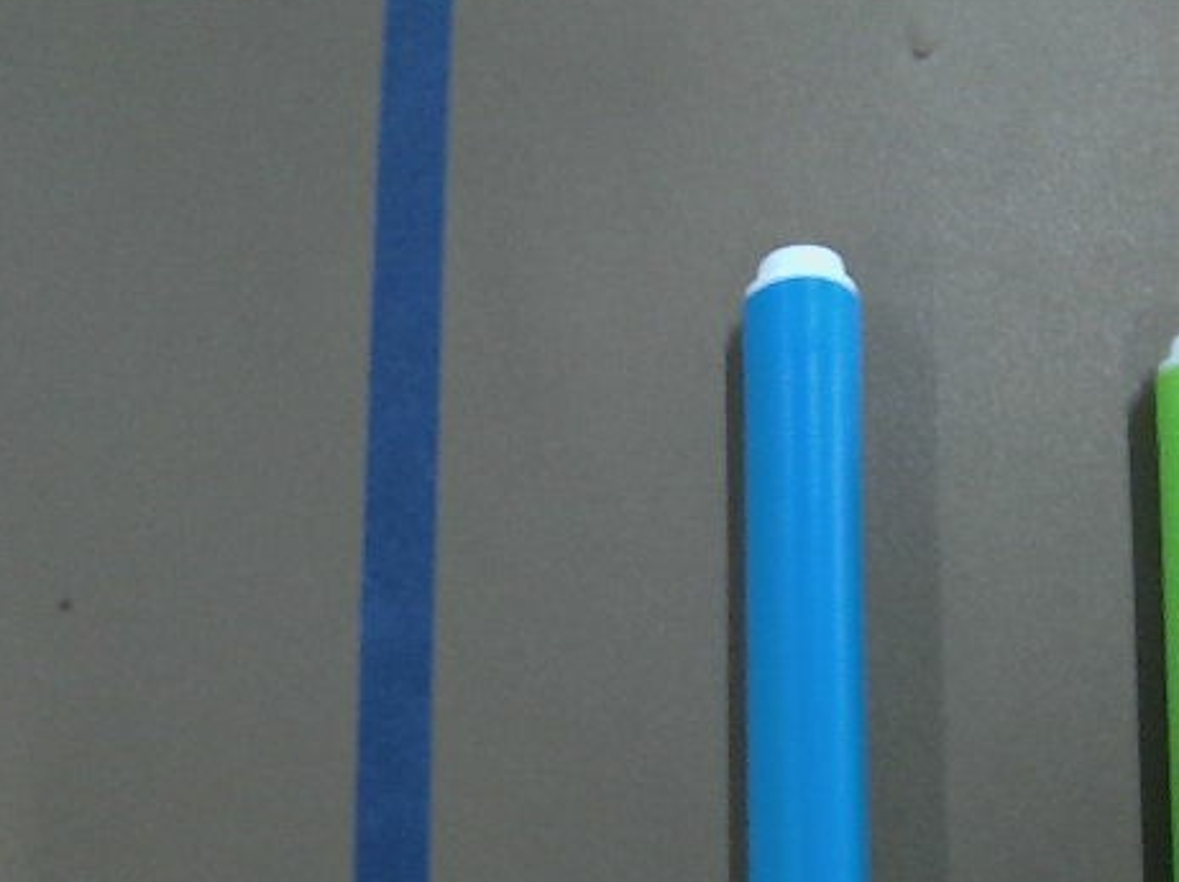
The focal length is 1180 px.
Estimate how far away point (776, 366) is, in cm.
15.3
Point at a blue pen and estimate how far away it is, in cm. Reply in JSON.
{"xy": [801, 315], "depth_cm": 15.4}
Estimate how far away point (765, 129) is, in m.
0.173
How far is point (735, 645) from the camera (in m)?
0.162
